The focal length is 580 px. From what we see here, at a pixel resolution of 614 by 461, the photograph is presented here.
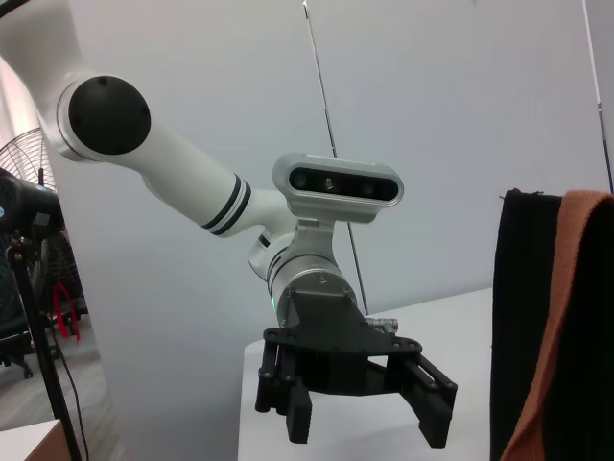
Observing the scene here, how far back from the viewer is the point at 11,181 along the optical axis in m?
1.47

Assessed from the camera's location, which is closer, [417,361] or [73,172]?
[417,361]

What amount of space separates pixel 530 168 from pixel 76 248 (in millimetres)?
679

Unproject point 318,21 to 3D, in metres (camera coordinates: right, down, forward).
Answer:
(0.006, -0.300, 0.833)

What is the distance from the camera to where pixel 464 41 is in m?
0.85

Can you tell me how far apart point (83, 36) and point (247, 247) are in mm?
371

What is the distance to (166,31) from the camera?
2.696 feet

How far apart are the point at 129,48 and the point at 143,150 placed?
42.9cm

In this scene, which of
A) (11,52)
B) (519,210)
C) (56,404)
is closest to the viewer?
(519,210)

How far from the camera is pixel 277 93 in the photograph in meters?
0.84

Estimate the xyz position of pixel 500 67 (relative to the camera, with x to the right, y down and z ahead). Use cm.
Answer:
(27.3, -24.0, 85.8)

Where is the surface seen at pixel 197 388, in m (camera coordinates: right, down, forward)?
(-0.176, 0.236, 0.882)

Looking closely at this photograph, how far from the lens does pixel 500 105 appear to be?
2.839 feet

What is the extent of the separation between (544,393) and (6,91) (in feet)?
12.60

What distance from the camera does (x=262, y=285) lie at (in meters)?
0.87

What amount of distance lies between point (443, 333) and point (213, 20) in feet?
1.74

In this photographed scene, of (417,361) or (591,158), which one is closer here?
(417,361)

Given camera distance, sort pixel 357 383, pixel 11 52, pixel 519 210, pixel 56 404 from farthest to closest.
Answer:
1. pixel 56 404
2. pixel 11 52
3. pixel 357 383
4. pixel 519 210

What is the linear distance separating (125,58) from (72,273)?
3.967 ft

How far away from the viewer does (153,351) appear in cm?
87.0

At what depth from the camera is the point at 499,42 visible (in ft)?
2.80

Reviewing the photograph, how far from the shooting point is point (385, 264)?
883mm

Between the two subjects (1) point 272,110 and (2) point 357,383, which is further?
(1) point 272,110
